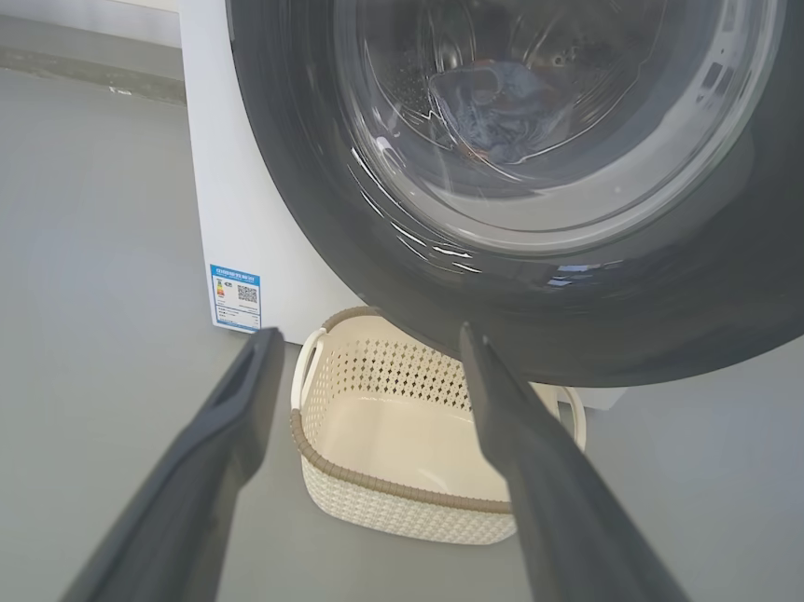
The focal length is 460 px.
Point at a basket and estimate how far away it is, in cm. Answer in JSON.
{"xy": [404, 421], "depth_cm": 58.6}
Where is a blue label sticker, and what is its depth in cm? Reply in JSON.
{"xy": [233, 283], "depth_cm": 57.8}
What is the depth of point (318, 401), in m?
0.52
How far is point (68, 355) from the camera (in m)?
0.57
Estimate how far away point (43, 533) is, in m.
0.42
